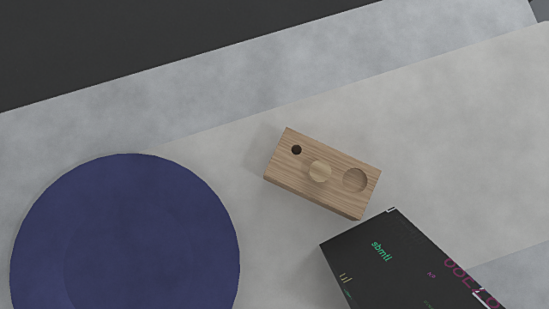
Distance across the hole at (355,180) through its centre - 3 cm
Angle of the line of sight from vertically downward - 9 deg
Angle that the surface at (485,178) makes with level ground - 0 deg
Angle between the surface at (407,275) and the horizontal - 57 deg
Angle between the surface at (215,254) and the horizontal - 10 deg
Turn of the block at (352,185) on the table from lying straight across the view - 25 deg
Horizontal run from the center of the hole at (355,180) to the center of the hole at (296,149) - 7 cm
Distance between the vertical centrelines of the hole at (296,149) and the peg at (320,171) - 4 cm
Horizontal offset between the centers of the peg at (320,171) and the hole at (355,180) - 4 cm
